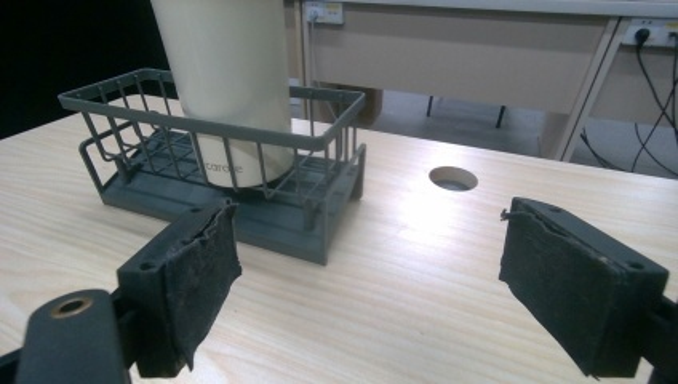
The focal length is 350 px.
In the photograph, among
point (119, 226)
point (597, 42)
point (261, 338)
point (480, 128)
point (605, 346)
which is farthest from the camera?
point (480, 128)

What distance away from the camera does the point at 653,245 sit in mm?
283

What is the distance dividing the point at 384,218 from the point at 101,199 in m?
0.275

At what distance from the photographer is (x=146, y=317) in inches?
2.57

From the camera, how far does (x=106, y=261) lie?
269 mm

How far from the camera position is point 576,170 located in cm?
38.2

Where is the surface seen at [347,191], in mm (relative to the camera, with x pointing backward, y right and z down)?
(-291, 8, 0)

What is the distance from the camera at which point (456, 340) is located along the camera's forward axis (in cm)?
21.4

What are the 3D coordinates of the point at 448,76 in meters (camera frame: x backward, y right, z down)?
(-1.506, 0.478, -0.502)

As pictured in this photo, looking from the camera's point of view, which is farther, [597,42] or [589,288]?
[597,42]

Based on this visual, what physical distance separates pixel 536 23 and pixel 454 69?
1.077 ft

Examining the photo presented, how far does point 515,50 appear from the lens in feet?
4.423

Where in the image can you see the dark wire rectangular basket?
(232,173)

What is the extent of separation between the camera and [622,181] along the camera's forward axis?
1.193 feet

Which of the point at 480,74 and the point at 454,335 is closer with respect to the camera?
the point at 454,335

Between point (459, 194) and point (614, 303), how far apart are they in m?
0.289

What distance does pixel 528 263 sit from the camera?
86 millimetres

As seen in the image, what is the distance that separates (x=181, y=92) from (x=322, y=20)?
5.096ft
